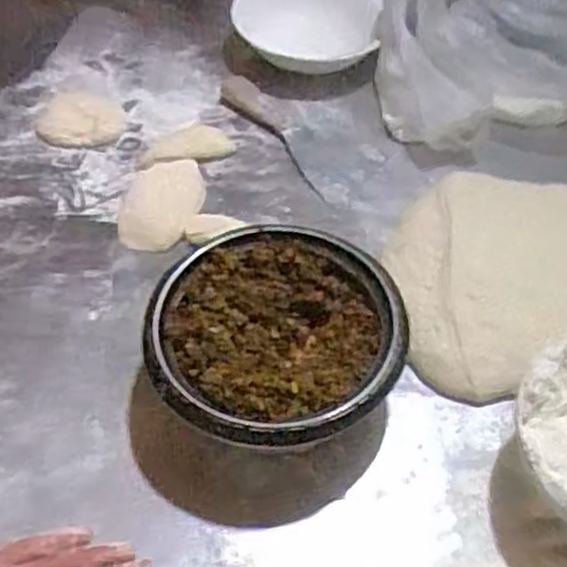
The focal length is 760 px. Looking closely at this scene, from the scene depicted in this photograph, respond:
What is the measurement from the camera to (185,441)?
1.988 ft

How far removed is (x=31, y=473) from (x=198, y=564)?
15.1cm

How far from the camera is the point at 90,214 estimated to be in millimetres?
758

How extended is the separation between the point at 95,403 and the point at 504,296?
357 millimetres

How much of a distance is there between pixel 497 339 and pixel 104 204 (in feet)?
1.311

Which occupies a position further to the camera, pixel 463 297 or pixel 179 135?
pixel 179 135

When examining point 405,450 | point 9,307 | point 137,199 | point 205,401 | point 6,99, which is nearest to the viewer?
point 205,401

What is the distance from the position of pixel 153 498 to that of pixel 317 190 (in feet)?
1.104

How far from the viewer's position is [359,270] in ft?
2.014

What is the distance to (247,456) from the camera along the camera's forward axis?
60.3 centimetres

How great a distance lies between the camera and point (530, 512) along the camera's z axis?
558 mm

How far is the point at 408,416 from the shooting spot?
0.613m

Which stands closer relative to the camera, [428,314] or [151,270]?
[428,314]

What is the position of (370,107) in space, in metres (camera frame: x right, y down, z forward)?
(0.094, -0.189, 0.817)

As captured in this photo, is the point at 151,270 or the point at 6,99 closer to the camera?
the point at 151,270

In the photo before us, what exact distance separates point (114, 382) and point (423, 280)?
0.912ft

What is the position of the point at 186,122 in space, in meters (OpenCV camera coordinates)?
(-0.102, -0.172, 0.826)

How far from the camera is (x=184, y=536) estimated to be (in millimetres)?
557

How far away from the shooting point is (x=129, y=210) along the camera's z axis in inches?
29.62

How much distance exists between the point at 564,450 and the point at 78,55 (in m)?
0.693

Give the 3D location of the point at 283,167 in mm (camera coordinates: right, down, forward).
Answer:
(0, -119, 788)

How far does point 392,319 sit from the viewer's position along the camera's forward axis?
57.5cm

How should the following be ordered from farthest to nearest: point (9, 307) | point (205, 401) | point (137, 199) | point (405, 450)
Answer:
point (137, 199)
point (9, 307)
point (405, 450)
point (205, 401)
